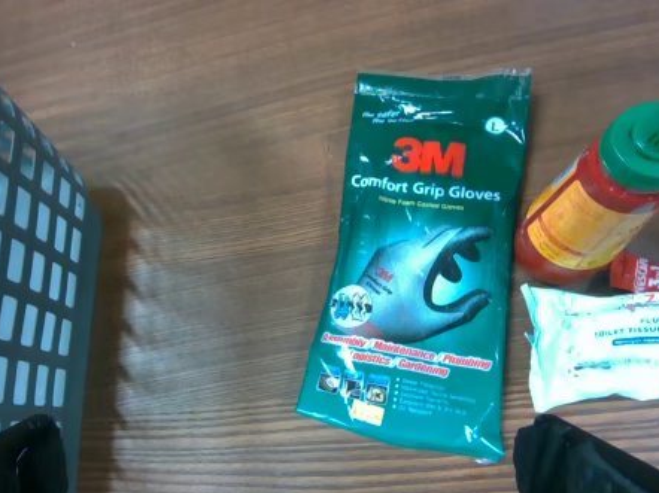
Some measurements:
After turning this image 90 degrees to the right, is the bottle at (589, 213) in the bottom or top half?
Options: bottom | top
bottom
Suppose the white packet at (643, 344) is slid to the right in the camera's view while the gripper stays still. Relative to the gripper, is the white packet at (643, 344) moving away from it or toward it?
Options: toward it | away from it
away from it
